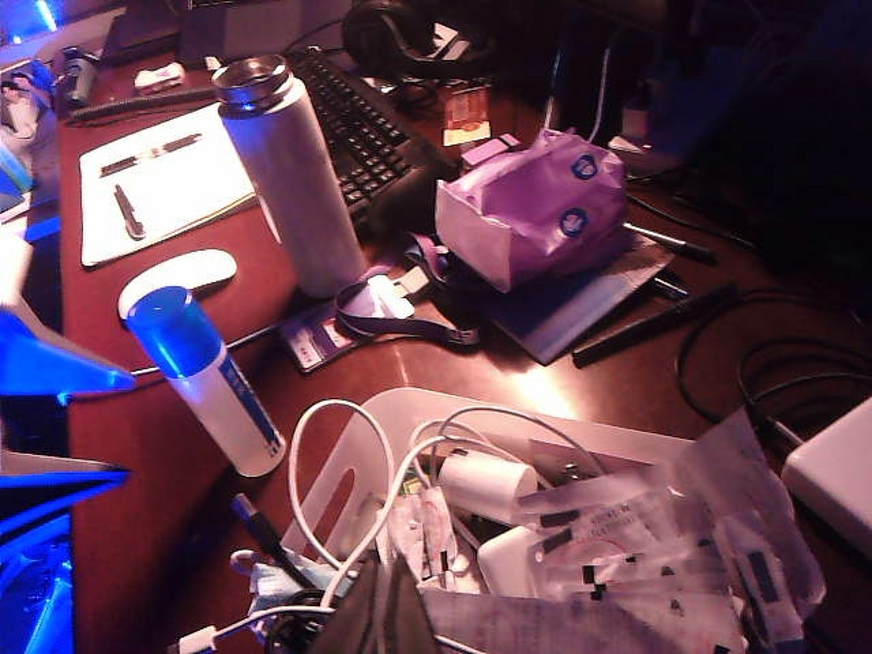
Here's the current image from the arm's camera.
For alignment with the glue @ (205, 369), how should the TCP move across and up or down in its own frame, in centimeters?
The alignment correction needed for the glue @ (205, 369) in the gripper's frame is 13.6 centimeters left and 13.2 centimeters down.
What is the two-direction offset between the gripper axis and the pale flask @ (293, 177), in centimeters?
It's 11.4 centimeters left and 7.0 centimeters down in the gripper's frame.
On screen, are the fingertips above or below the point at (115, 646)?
The fingertips appear above the point at (115, 646) in the picture.
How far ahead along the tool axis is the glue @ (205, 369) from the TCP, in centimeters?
Something like 23.3 centimeters.
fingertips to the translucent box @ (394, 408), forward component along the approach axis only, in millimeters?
216 millimeters along the approach axis.
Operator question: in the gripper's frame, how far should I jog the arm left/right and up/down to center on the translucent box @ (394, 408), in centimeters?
You'd move 2.4 centimeters left and 14.5 centimeters down.
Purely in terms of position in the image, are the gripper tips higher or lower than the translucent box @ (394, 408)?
In the image, the gripper tips appear lower than the translucent box @ (394, 408).
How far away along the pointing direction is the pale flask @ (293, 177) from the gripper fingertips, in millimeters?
398 millimeters ahead.
